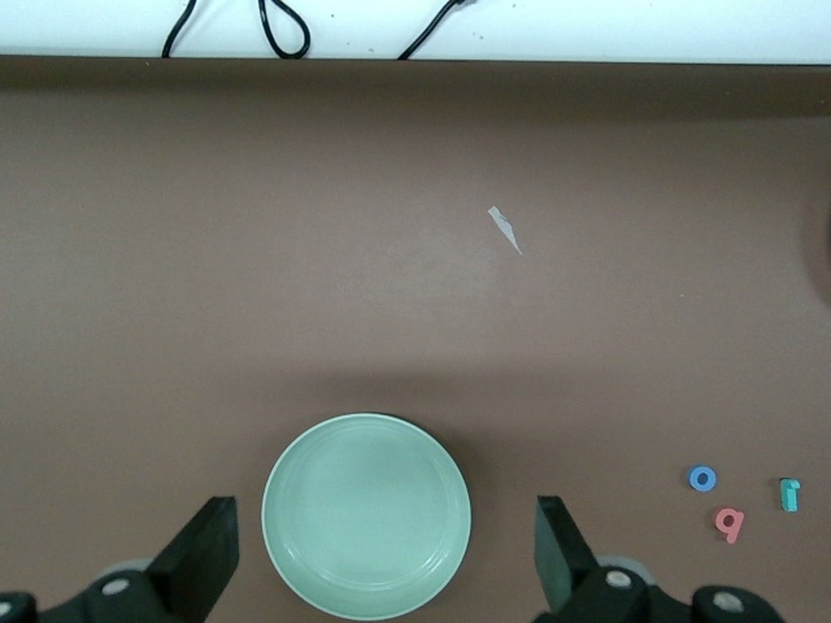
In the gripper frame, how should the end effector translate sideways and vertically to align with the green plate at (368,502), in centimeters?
Left: 4.1 cm; down: 14.9 cm
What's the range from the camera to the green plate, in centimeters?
49.4 cm
